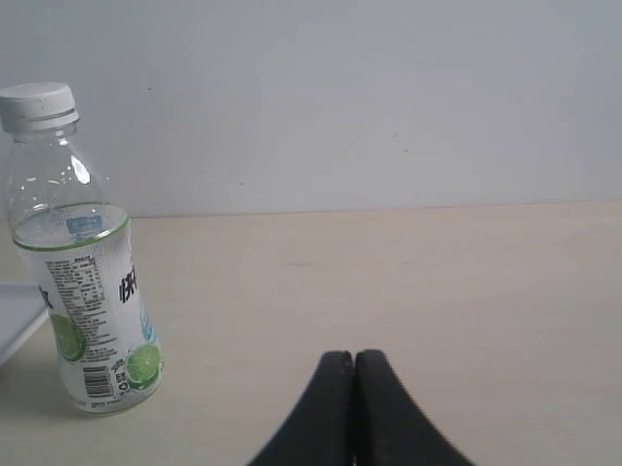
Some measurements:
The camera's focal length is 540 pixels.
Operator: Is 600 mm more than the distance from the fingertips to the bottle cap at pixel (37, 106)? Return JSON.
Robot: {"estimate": true}
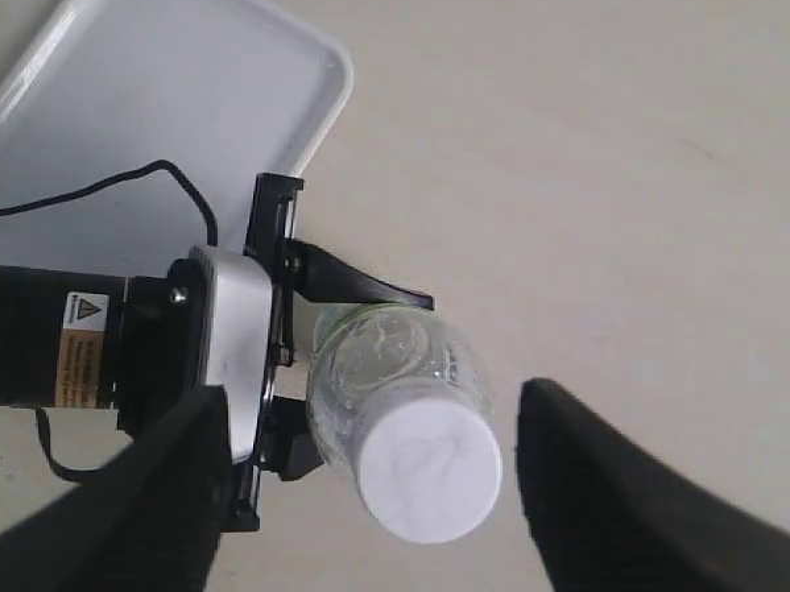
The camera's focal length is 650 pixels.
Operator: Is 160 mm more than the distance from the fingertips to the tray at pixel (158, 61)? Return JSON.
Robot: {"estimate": false}
